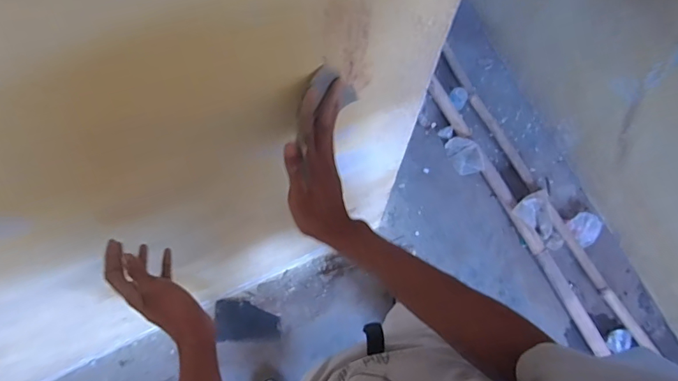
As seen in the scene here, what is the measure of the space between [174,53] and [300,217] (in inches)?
15.36

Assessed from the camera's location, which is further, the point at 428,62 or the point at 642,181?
the point at 642,181

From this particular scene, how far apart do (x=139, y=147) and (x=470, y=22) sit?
1.45m

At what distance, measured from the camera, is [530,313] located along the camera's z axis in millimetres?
1652

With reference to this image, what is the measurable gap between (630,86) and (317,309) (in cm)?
121.4

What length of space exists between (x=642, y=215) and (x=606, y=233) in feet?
0.63

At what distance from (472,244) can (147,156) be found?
1.28 meters

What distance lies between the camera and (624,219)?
159.4 centimetres

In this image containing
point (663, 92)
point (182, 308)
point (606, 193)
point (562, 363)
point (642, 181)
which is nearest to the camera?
point (562, 363)

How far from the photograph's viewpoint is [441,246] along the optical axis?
170.5 centimetres

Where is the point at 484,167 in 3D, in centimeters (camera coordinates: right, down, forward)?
(54.0, -8.5, 168.4)

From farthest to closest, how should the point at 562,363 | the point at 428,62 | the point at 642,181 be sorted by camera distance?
the point at 642,181 > the point at 428,62 > the point at 562,363

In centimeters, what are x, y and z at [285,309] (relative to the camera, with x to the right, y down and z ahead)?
(-19.1, 42.3, 162.9)

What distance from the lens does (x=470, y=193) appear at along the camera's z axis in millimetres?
1705

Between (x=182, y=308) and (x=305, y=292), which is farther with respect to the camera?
(x=305, y=292)

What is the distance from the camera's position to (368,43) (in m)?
0.48

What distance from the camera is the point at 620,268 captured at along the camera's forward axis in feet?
5.51

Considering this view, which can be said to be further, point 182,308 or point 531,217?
point 531,217

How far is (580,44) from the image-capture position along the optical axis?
55.71 inches

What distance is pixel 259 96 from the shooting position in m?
0.77

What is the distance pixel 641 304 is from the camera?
5.426ft

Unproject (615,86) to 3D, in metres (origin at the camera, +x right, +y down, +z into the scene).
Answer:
(0.836, -0.314, 1.362)

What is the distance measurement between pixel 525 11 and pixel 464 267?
0.93m
